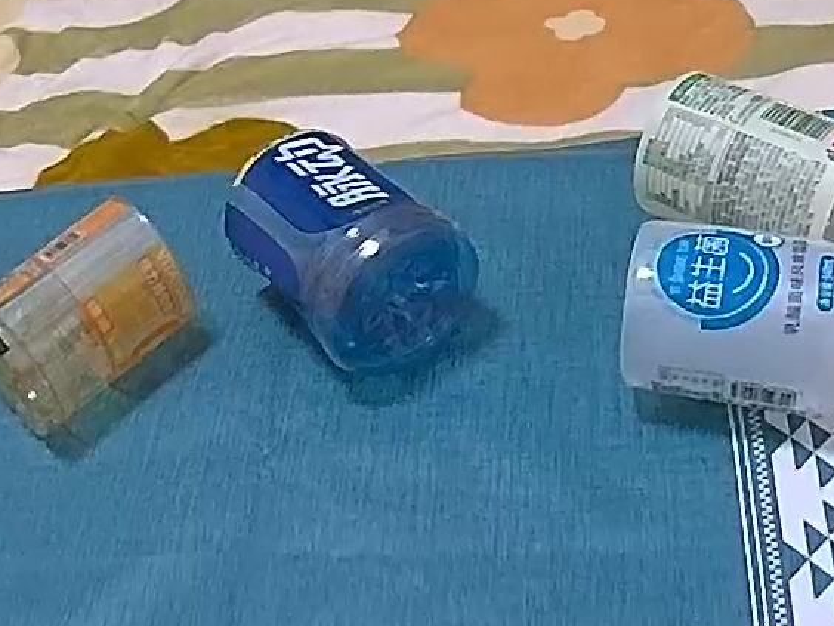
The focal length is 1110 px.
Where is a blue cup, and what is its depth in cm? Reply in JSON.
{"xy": [352, 268], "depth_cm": 35.9}
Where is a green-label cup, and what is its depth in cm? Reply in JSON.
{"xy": [766, 154], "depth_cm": 38.6}
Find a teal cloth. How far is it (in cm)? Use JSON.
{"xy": [397, 571], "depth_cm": 35.0}
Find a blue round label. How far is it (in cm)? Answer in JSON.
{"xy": [744, 314], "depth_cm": 34.1}
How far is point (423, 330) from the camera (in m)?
0.396
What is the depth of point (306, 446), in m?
0.384
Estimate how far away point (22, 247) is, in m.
0.472
